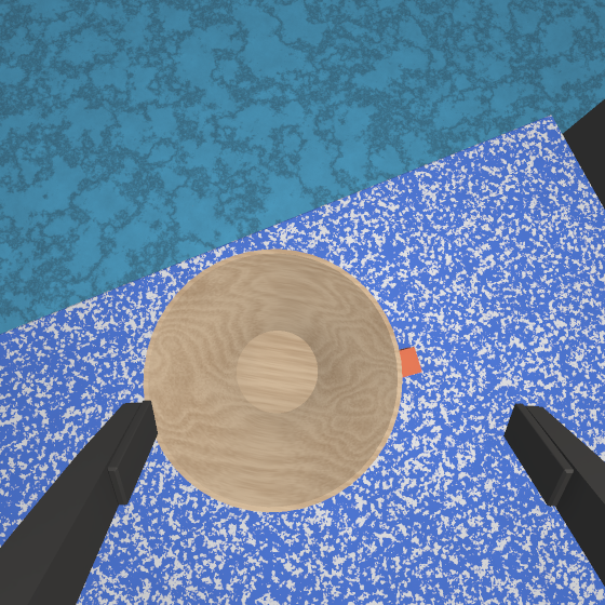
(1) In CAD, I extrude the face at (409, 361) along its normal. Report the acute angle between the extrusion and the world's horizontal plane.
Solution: approximately 90°
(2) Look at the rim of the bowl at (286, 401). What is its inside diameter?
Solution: approximately 25 centimetres
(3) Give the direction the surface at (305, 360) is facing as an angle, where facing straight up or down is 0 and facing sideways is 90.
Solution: approximately 0°
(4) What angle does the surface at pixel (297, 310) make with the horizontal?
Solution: approximately 52°
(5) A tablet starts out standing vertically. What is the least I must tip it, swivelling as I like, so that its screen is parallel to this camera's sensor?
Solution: approximately 81°
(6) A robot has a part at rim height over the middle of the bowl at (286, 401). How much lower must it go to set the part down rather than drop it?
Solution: approximately 10 centimetres
